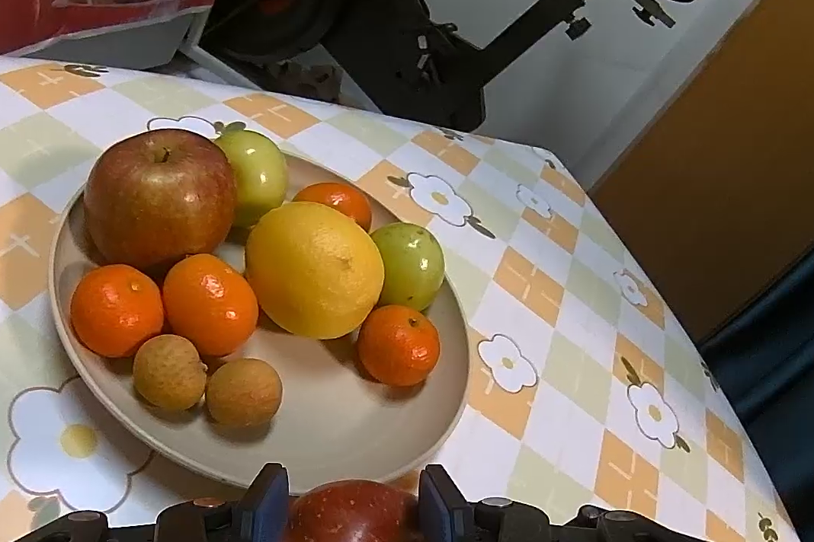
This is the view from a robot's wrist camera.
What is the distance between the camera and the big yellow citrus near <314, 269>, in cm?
22 cm
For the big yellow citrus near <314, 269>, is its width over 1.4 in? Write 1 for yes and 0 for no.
1
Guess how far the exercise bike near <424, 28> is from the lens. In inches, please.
36 in
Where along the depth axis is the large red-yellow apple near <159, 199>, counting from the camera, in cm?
20 cm
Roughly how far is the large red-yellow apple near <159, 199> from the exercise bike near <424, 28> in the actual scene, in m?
0.92 m
